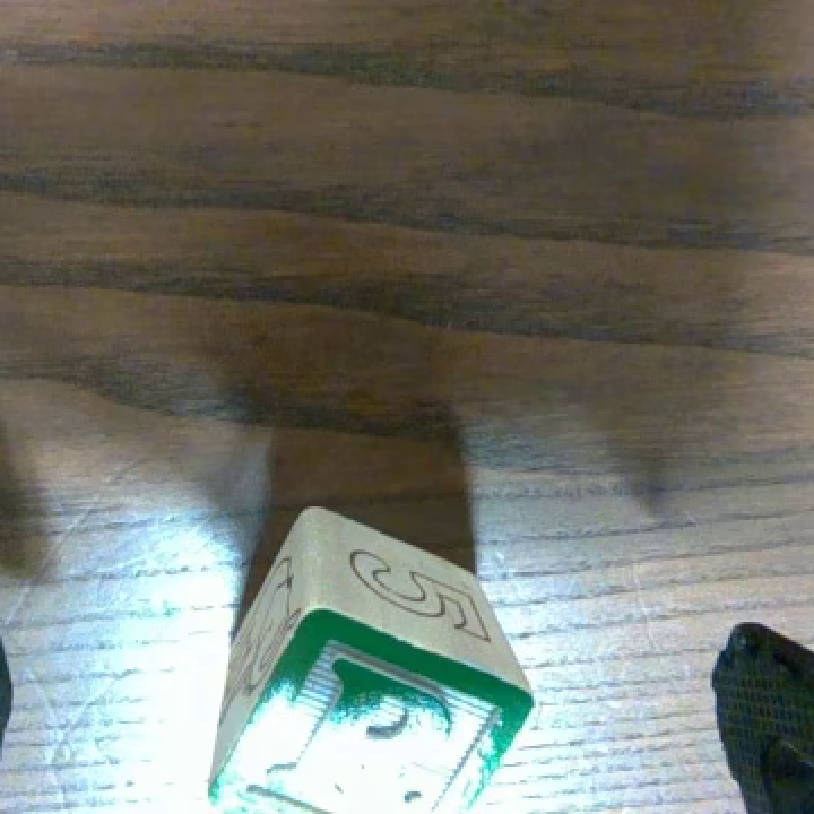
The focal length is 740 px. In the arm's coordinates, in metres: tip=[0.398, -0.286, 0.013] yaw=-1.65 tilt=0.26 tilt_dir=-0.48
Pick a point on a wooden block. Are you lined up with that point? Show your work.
Wooden block: at (378, 690)
Where the gripper would land: (348, 667)
Error right in the image: about 0.003 m
Error up in the image: about 0.004 m
Image right, in the arm's axes = (cos(yaw), sin(yaw)) = (cos(-1.65), sin(-1.65)) = (-0.079, -0.997)
Image up, in the arm's axes = (-sin(yaw), cos(yaw)) = (0.997, -0.079)
Move = error right * image right + error up * image up = 0.003 * (-0.079, -0.997) + 0.004 * (0.997, -0.079) = (0.004, -0.003) m
Goal = tip + move = (0.398, -0.286) + (0.004, -0.003) = (0.402, -0.289) m
Length of the move = sqrt(0.004^2 + (-0.003)^2) = 0.005 m
Lined up (within 0.02 m)? 0.005 < 0.02, so yes
